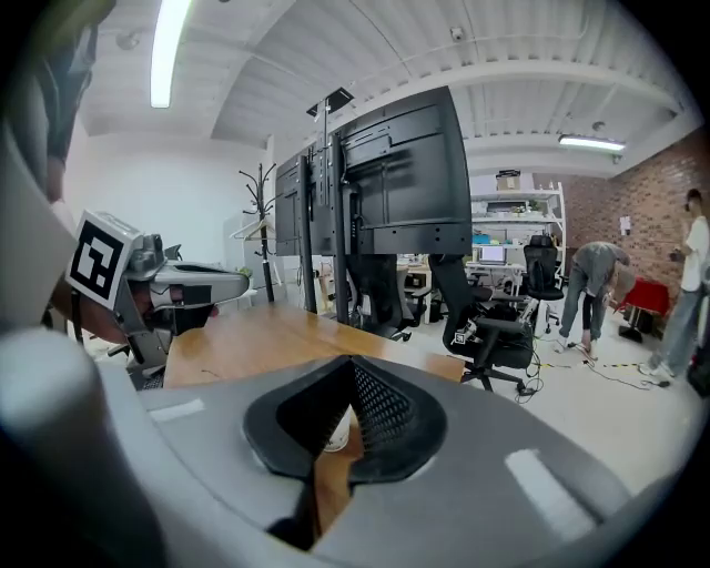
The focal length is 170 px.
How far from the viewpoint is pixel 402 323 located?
44.31 inches

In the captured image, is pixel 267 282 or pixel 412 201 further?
pixel 267 282

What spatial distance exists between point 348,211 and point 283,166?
2.457 ft

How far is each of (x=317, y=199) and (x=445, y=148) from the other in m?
0.532

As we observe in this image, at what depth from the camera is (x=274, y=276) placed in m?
1.842

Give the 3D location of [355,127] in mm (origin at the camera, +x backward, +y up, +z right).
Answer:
(-611, 692, -1)

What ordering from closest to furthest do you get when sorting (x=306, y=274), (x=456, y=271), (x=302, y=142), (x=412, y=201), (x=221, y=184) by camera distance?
(x=412, y=201) < (x=306, y=274) < (x=456, y=271) < (x=221, y=184) < (x=302, y=142)

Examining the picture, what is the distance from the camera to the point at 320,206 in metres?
0.749

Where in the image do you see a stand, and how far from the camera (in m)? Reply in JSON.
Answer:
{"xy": [338, 211], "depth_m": 0.586}

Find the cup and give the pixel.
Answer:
(336, 433)

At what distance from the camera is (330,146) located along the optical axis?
0.550 metres

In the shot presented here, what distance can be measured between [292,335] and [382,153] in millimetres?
690

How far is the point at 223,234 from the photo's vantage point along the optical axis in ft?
5.403

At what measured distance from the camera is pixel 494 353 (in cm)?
68.4

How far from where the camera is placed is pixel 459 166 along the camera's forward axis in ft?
1.384

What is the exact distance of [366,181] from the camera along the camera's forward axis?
24.52 inches

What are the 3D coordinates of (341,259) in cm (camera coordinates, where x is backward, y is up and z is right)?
(-61.1, 6.8, -5.4)

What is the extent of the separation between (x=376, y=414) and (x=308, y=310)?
2.400 ft

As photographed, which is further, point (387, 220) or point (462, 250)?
point (387, 220)
